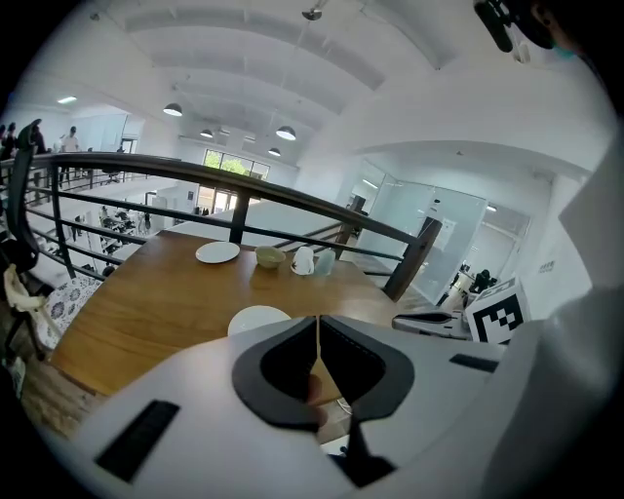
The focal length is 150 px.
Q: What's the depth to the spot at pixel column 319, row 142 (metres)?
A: About 3.61 m.
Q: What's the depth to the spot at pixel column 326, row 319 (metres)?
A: About 0.10 m.
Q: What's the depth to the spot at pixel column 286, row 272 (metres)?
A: About 0.55 m.
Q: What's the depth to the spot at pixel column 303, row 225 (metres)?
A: About 2.28 m.
